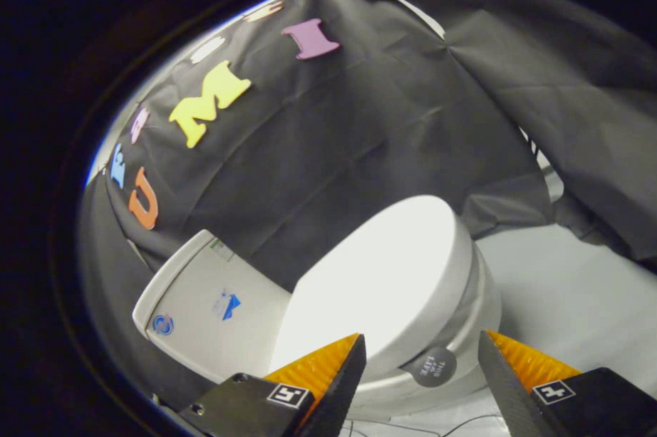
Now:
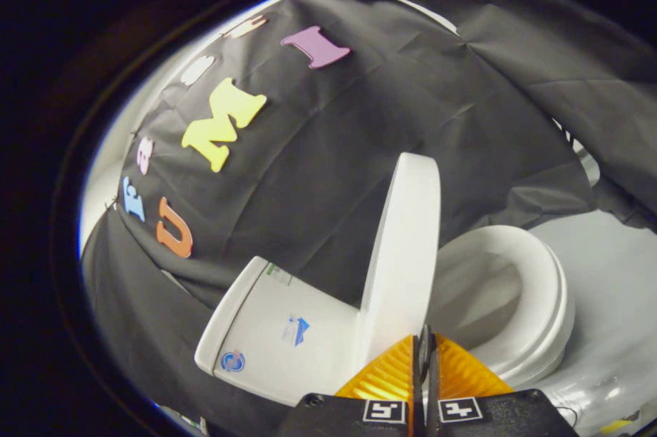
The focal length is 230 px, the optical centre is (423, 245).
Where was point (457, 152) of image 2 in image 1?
[419, 154]
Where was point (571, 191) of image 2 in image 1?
[528, 202]
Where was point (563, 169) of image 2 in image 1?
[523, 180]
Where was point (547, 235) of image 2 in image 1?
[497, 245]
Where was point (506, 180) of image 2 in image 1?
[464, 186]
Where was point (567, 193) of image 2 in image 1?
[524, 204]
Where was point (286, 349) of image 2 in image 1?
[214, 321]
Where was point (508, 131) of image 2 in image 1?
[473, 137]
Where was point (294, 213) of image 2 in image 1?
[253, 196]
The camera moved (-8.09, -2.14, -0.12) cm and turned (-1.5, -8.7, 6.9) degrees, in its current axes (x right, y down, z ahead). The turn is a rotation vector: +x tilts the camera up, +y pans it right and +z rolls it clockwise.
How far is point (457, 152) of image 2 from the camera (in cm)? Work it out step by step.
In image 1: (419, 154)
Lens distortion: too large to triangulate
Depth by eye ~ 83.4 cm
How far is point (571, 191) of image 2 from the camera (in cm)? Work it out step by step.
In image 1: (528, 202)
Lens distortion: too large to triangulate
Depth by eye ~ 81.9 cm
